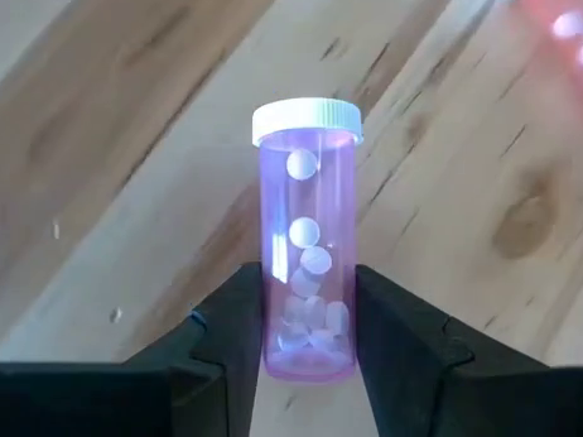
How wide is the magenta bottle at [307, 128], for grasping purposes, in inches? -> 0.9 inches
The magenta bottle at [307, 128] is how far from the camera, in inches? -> 3.6 inches
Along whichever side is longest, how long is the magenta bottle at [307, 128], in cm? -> 6.2 centimeters
